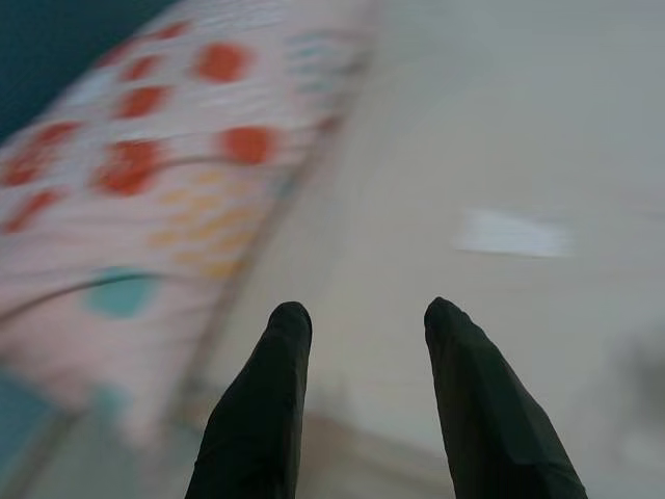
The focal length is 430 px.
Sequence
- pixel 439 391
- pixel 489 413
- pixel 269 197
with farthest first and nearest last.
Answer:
pixel 269 197 → pixel 439 391 → pixel 489 413

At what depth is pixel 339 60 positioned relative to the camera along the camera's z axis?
0.502m

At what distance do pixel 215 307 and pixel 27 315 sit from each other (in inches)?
5.60

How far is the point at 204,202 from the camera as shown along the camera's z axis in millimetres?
378

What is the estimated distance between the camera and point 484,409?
0.067 m

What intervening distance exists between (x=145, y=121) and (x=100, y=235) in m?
0.126

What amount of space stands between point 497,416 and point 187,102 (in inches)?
16.71

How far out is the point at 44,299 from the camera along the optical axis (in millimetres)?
330

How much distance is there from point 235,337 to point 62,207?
7.51 inches

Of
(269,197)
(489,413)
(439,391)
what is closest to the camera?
(489,413)

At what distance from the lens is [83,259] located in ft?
1.103

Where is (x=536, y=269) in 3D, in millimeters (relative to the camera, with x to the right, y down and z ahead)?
(190, 20, 400)

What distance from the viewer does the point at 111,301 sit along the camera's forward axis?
0.327m

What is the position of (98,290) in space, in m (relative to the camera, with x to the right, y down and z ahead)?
(-0.184, 0.033, 0.329)

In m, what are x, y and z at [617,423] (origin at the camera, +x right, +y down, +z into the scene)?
(0.213, 0.132, 0.320)

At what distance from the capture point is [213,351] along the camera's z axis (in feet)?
1.361

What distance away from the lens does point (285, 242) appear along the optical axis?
0.472 meters

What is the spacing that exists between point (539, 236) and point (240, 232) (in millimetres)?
291

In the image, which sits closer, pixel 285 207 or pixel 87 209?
pixel 87 209

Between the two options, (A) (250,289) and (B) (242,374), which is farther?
(A) (250,289)

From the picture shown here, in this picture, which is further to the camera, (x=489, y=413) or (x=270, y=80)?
(x=270, y=80)

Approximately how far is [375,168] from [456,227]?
12.5cm

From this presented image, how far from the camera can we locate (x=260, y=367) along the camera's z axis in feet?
0.249
